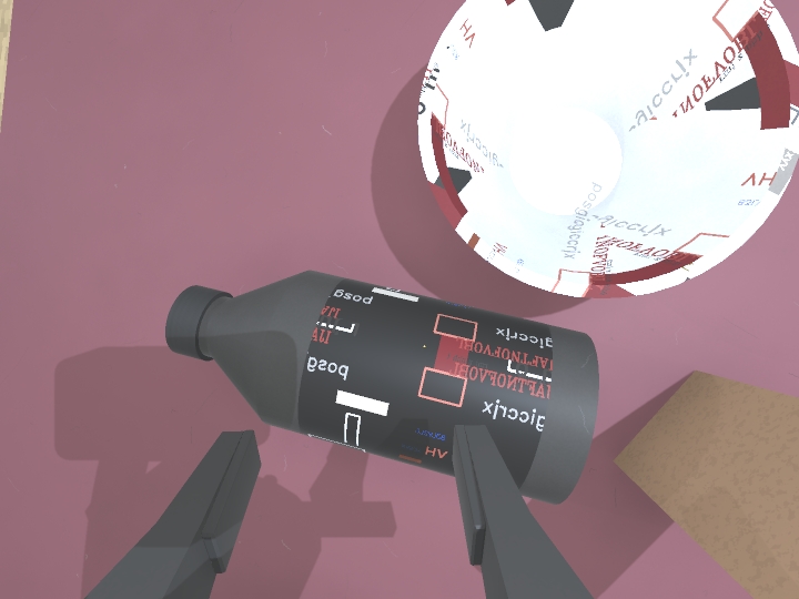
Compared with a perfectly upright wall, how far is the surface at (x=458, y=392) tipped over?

81°

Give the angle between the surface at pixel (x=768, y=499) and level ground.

90°

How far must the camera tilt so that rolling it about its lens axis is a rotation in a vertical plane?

83°

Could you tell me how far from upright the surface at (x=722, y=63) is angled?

34°

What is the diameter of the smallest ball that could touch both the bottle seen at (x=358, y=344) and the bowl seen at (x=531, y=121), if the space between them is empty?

0.6 in

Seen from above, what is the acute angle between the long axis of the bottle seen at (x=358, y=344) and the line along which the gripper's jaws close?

14°

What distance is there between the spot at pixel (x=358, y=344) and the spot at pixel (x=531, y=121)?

5.1 in

